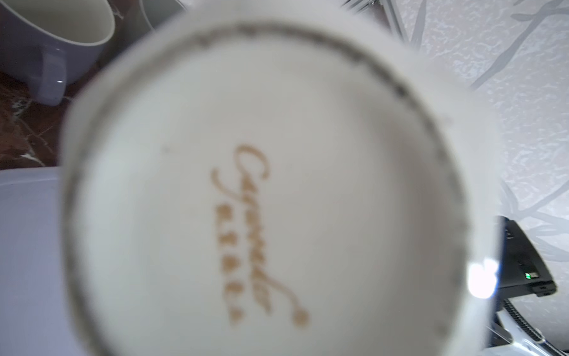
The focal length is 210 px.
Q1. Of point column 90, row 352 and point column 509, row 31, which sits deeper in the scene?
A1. point column 509, row 31

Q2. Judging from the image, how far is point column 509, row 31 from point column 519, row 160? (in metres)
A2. 0.286

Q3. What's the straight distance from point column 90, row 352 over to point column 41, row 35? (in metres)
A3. 0.230

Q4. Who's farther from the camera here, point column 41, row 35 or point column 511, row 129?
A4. point column 511, row 129

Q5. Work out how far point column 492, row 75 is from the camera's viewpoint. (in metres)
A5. 0.539

